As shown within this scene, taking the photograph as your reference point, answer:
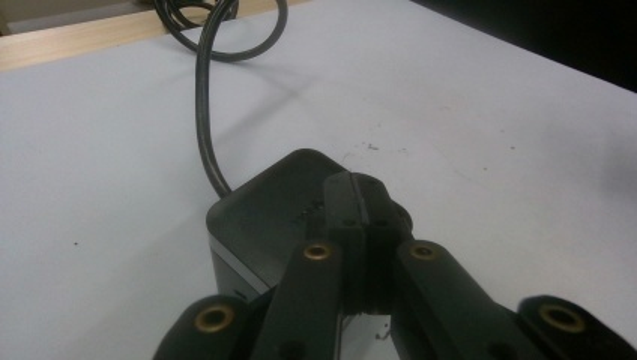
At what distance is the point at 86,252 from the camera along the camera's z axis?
0.503 feet

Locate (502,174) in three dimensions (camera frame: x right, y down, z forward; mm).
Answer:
(137, -4, 242)

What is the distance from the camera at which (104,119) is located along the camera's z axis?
214mm

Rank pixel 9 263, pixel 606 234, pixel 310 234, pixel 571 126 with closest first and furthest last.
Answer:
pixel 310 234
pixel 9 263
pixel 606 234
pixel 571 126

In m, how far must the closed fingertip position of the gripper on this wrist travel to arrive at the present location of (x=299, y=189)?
0.021

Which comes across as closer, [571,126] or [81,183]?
[81,183]

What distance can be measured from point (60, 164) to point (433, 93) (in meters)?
0.292

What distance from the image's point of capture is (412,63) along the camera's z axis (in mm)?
341

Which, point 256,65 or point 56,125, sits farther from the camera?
point 256,65

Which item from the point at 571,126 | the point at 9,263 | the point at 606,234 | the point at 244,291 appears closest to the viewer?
the point at 244,291

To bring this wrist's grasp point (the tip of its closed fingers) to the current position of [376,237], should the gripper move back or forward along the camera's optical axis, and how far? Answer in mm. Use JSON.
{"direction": "back", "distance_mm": 36}

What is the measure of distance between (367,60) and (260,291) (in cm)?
28.3

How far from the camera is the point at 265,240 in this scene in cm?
10.8

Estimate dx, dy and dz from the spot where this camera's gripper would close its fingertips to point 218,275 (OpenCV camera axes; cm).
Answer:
(-4.8, 2.9, 1.0)

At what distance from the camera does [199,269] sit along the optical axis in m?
0.157

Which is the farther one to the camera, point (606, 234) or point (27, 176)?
point (606, 234)

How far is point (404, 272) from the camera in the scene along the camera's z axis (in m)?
0.066

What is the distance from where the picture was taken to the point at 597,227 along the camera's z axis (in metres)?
0.221

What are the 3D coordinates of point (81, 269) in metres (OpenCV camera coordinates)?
(-0.108, 0.041, 0.148)

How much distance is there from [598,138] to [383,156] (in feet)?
0.731

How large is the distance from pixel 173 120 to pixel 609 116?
41.2cm

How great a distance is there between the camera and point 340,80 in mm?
295

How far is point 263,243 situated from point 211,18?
135 mm

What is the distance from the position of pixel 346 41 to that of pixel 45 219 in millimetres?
305

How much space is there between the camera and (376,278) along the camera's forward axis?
7.9cm

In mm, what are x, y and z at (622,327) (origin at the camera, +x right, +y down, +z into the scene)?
(162, 79, 173)

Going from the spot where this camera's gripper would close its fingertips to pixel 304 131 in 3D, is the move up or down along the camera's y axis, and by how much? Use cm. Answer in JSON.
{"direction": "up", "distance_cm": 4.3}
